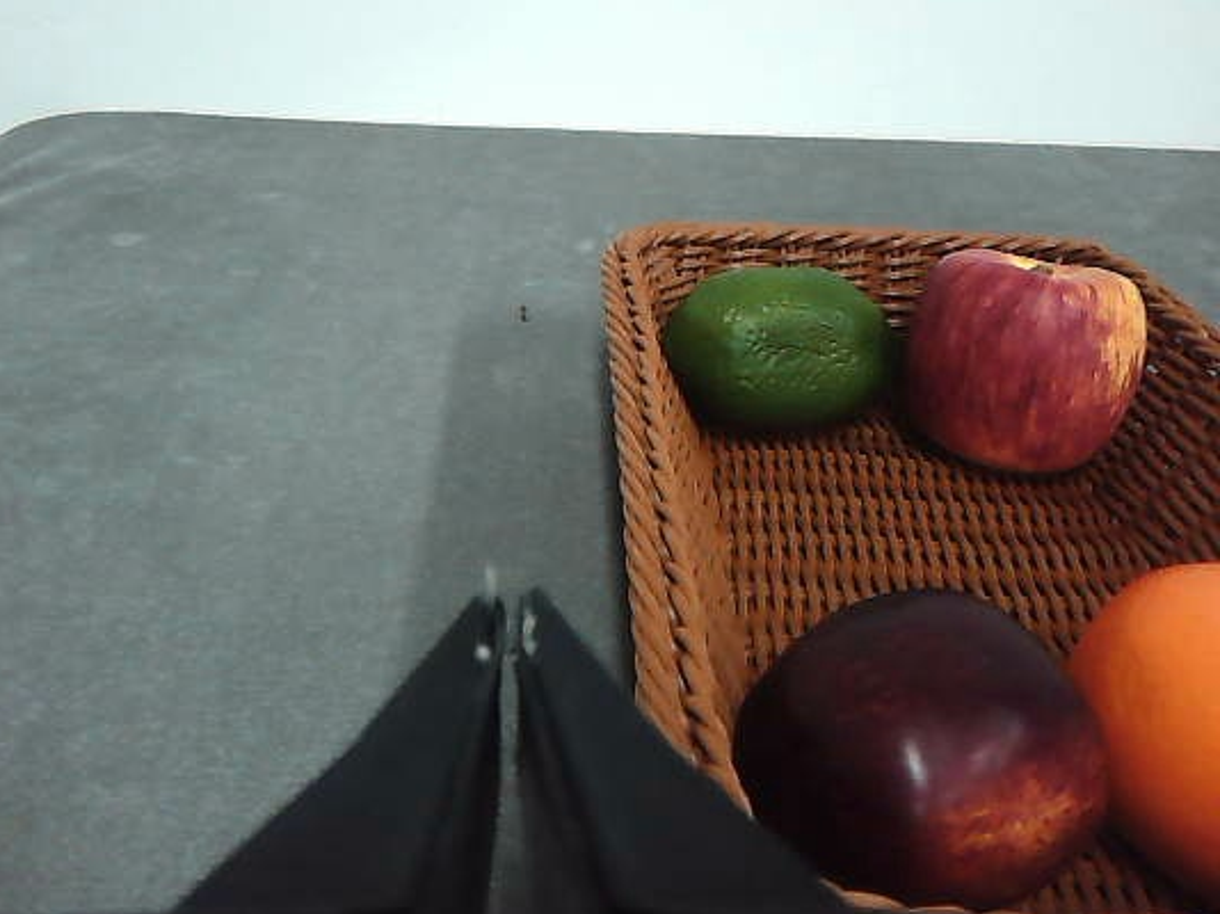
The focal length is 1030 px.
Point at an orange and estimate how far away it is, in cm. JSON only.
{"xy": [1154, 718], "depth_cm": 20.7}
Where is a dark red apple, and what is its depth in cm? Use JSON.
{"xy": [919, 741], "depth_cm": 19.0}
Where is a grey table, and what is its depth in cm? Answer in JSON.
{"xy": [167, 467], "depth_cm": 36.7}
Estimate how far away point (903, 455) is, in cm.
36.5
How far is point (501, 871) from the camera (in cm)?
23.6
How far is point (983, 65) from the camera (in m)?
0.709
